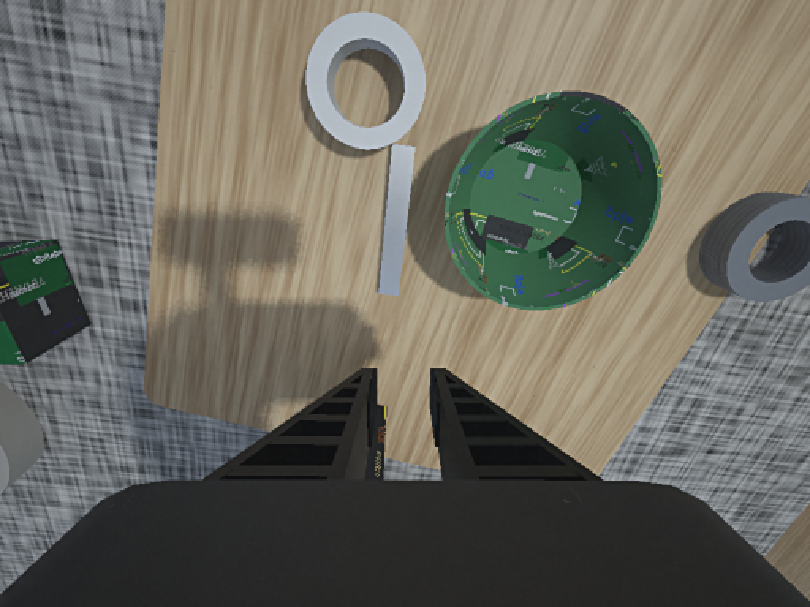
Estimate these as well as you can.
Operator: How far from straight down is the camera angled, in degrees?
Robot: 24
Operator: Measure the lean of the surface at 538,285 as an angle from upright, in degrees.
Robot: 22
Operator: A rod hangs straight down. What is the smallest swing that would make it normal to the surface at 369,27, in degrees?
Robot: 0
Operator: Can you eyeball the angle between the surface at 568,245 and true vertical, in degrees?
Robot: 28
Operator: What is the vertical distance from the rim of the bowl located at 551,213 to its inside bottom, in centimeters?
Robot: 3.5
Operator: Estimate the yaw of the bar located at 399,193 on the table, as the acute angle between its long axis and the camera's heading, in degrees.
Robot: 8
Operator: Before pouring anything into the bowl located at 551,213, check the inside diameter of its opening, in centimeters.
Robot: 8.4
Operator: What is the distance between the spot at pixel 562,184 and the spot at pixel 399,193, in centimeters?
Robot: 7.9
